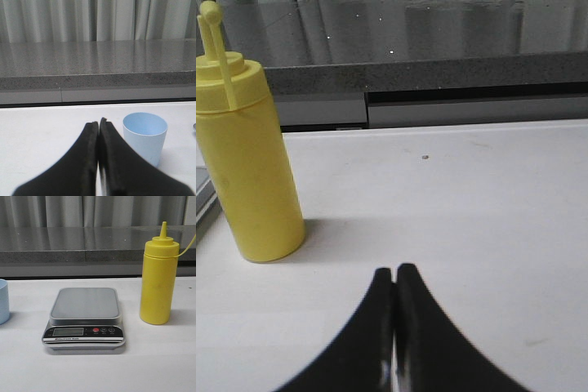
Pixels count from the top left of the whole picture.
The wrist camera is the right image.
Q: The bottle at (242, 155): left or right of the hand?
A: left
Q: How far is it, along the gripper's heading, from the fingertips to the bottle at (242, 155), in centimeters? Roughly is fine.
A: roughly 19 cm
